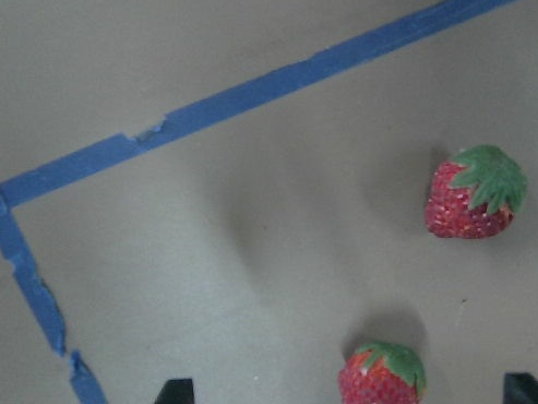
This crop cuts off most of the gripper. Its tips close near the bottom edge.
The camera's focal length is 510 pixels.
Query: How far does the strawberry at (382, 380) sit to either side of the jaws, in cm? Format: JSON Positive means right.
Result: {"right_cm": 1.5}
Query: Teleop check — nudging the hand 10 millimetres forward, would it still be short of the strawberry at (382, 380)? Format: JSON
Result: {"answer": true}
